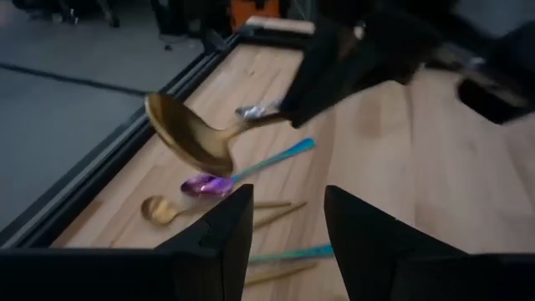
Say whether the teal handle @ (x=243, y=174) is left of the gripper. Yes
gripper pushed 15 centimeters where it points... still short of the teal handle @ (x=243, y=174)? Yes
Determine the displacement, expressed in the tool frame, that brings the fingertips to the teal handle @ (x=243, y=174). Left: 4.6 centimeters, down: 9.8 centimeters and forward: 24.1 centimeters
